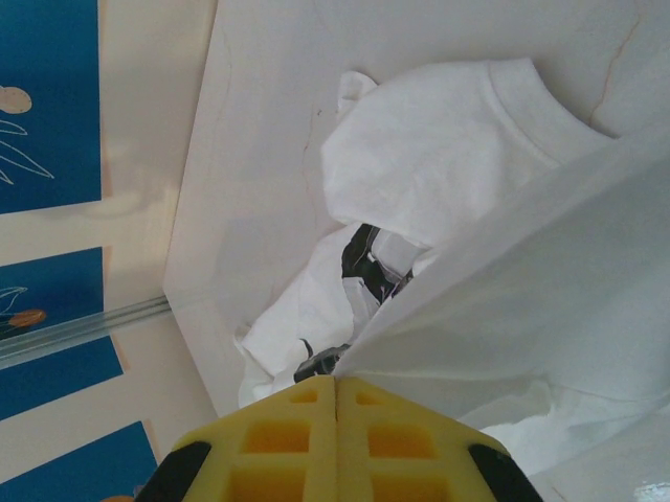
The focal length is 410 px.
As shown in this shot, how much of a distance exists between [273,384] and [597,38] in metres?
0.528

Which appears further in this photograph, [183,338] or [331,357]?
[183,338]

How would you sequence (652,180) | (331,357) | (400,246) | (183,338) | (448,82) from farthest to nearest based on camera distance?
1. (183,338)
2. (331,357)
3. (400,246)
4. (448,82)
5. (652,180)

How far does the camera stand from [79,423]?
796 mm

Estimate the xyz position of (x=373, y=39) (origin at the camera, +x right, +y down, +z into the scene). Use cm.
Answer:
(3.1, -16.3, 31.3)

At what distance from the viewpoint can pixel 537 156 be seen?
236 mm

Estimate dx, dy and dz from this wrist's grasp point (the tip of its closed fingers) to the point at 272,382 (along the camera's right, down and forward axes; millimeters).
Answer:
(-87, 154, 493)

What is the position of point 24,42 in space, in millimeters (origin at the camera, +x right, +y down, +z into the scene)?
(-314, -213, 415)

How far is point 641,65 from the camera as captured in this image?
19.3cm

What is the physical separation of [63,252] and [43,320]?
8.79 inches

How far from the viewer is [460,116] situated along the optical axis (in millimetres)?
249

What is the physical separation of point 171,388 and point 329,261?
0.672 metres

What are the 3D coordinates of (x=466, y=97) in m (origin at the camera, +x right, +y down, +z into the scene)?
(0.081, -0.093, 0.248)

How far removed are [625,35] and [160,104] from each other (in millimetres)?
528

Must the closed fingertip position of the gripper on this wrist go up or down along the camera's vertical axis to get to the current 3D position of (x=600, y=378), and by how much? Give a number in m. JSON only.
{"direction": "down", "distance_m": 0.034}

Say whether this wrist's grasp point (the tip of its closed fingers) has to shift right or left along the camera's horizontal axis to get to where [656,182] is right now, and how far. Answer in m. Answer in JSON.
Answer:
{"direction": "right", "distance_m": 0.135}

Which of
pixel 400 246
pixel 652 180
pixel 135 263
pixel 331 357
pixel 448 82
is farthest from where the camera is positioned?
pixel 135 263

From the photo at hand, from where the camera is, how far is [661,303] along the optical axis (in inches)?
7.34

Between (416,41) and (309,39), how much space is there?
4.91 inches

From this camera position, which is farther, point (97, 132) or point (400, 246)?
point (97, 132)

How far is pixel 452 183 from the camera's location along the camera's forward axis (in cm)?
26.1

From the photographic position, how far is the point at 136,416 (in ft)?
2.761

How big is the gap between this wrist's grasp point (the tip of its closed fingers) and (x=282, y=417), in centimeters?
2.4

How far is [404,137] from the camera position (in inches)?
10.73

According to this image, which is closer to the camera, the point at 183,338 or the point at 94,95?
the point at 94,95

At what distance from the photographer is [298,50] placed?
38.5cm

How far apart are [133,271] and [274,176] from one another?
52.3cm
